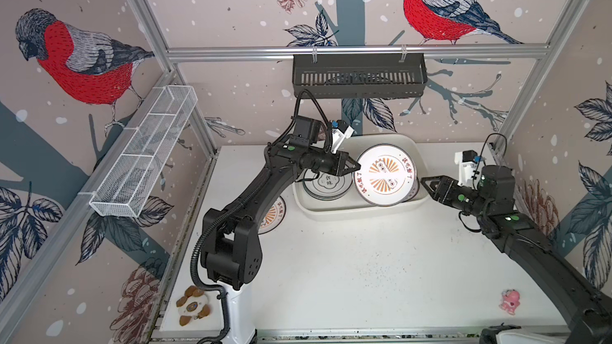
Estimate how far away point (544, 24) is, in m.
0.90
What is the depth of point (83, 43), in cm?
67.9
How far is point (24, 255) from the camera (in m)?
0.55
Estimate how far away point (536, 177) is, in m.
1.04
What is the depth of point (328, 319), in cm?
82.1
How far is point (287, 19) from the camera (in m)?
0.90
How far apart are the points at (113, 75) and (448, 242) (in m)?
1.05
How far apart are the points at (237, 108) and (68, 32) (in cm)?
54.3
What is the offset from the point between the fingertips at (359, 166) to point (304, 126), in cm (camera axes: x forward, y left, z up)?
-14.3, 13.9, 9.3
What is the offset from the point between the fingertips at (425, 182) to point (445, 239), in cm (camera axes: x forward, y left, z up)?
15.0, -10.9, -18.8
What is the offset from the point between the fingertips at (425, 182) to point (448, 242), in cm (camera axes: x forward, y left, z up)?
14.5, -11.4, -19.9
